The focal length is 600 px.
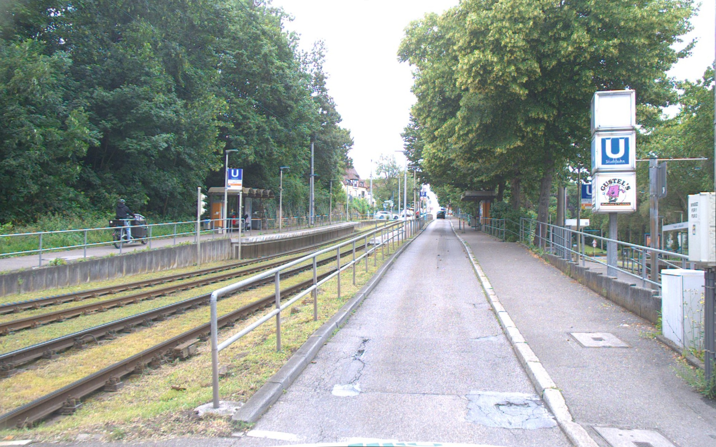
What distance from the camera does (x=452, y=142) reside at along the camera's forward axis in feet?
62.7

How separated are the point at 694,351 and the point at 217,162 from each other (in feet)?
112

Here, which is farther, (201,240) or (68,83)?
(201,240)

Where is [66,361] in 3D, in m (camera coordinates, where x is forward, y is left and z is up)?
(7.76, 3.83, -1.74)

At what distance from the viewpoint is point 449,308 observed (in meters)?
10.3

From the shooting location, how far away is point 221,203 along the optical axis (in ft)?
121

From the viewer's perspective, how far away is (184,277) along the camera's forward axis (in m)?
20.6

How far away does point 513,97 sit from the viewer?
1943 centimetres

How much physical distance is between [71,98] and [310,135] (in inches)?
1001

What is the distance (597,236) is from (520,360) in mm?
5994

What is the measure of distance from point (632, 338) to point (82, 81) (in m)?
28.9

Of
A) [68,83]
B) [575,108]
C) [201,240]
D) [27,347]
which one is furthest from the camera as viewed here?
[201,240]

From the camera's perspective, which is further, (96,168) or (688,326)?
(96,168)

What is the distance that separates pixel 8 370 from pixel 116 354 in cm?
145

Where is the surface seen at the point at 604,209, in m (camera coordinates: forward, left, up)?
(12.37, -4.94, 0.19)

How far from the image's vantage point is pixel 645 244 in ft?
30.3

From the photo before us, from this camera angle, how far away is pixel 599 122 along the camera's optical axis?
1241 cm

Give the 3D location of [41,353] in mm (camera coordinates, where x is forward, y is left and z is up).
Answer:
(7928, 4241, -1678)

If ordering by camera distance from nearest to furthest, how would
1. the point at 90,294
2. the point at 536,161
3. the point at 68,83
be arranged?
the point at 90,294, the point at 536,161, the point at 68,83

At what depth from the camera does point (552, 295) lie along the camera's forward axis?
11.1 m

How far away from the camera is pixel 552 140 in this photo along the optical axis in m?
19.9

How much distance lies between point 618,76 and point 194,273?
16073 mm

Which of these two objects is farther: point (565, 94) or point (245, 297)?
point (565, 94)
